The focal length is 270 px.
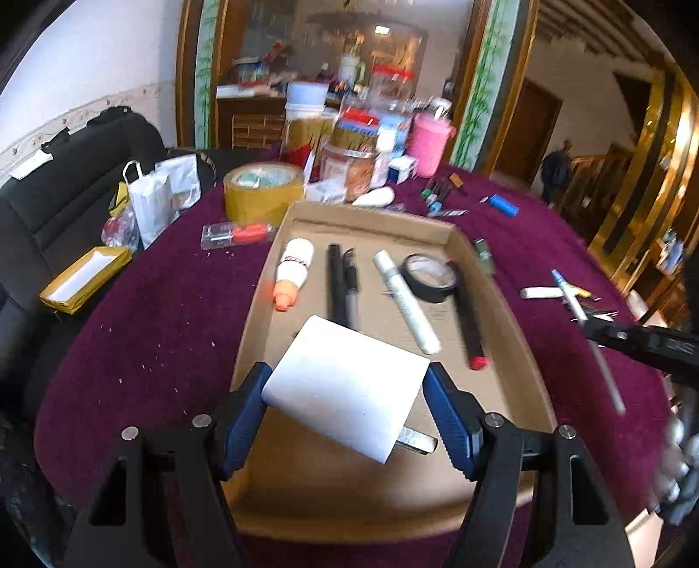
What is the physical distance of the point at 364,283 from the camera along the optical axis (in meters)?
0.259

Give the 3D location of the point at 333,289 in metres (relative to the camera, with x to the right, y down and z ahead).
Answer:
(-0.013, -0.004, 0.235)

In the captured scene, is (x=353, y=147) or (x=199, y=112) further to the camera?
(x=199, y=112)

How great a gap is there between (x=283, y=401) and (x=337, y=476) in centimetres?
8.3

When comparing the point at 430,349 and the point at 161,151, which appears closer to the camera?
the point at 430,349

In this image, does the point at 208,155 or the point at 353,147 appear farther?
the point at 208,155

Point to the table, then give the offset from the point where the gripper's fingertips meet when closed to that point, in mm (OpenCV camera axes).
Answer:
(175, 306), offset (-158, -23, 79)

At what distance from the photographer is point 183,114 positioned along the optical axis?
1.058 metres

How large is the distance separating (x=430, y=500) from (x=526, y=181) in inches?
223.89

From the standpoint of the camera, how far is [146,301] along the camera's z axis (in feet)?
0.672

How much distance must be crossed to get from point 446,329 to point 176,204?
3.209 ft

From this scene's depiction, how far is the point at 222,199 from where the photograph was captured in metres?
0.349

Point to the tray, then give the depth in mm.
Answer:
(481, 280), 252 mm

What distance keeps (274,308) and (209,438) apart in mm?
160

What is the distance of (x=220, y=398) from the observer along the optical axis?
6.41 inches

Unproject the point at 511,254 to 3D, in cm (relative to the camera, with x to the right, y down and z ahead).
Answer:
(27.0, -6.6, 38.1)

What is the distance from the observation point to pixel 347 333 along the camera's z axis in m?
0.113

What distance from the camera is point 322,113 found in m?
0.389

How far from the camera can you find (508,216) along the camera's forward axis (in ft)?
1.660
